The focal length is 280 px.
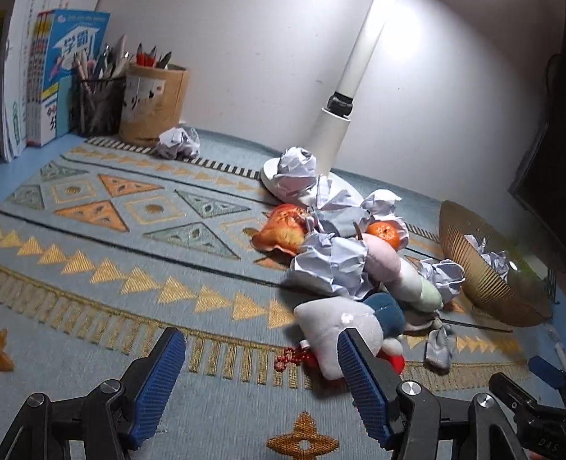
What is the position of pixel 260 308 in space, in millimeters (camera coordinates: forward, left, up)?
(199, 17, -58)

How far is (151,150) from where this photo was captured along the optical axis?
1.161 feet

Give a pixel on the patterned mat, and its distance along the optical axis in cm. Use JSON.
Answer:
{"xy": [104, 246], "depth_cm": 19.0}

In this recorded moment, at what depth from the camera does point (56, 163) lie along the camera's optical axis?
25.6 cm

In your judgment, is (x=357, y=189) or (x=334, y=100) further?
(x=357, y=189)

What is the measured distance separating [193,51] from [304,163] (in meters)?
0.28

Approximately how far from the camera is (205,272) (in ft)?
0.69

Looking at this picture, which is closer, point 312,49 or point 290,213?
point 290,213

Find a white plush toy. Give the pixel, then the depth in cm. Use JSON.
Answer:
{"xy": [330, 319], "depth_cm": 17.0}

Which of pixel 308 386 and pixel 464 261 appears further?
pixel 464 261

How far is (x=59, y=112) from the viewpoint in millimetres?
293

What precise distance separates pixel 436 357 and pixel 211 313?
19.9cm

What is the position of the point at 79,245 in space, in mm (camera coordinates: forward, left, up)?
(180, 164, -8)

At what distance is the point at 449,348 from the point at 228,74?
469 millimetres

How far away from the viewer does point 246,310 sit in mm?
193

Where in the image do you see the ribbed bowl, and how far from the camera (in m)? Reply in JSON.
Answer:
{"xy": [483, 282], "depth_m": 0.275}

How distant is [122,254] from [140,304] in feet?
0.17

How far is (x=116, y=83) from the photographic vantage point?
32.2cm

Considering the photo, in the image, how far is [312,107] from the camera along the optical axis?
0.43 m

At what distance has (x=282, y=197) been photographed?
0.33 m
